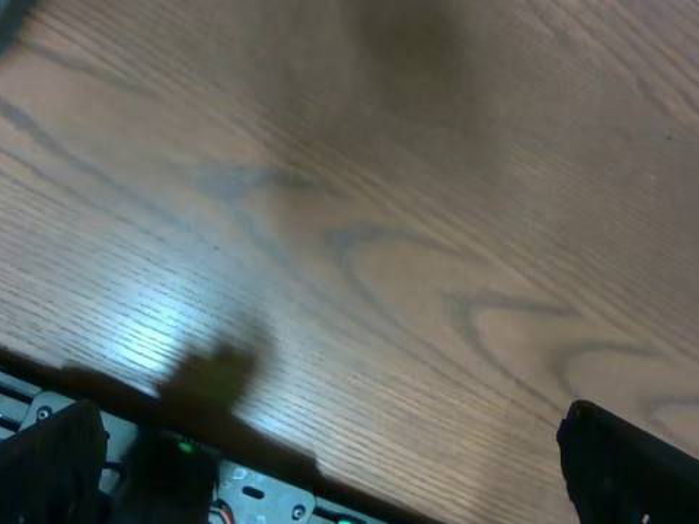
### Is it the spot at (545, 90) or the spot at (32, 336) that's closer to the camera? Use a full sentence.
Looking at the spot at (545, 90) and the spot at (32, 336), what sits nearer the lens is the spot at (32, 336).

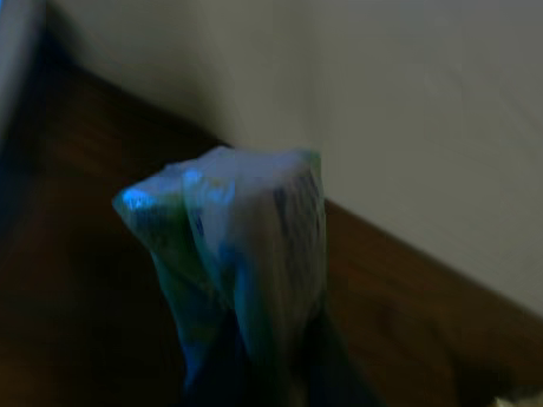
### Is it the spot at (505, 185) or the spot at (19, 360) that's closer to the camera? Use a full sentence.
Looking at the spot at (505, 185) and the spot at (19, 360), what sits nearer the lens is the spot at (19, 360).

